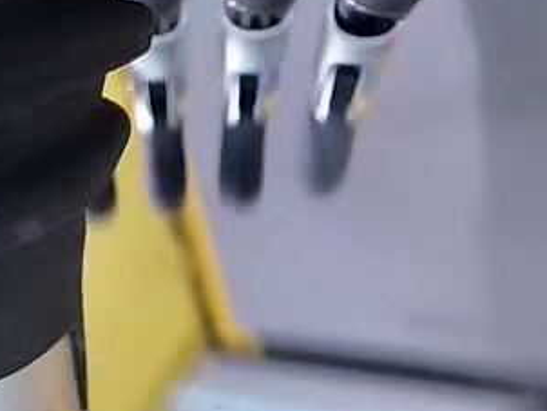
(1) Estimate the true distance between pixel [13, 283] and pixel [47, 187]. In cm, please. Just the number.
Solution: 1.8
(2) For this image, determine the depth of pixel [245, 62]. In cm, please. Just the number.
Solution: 15.7
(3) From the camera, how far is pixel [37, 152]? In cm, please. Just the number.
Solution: 6.7
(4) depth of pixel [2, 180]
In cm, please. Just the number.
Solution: 6.4
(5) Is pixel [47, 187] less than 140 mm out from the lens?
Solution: yes
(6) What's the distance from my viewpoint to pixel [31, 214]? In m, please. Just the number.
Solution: 0.066
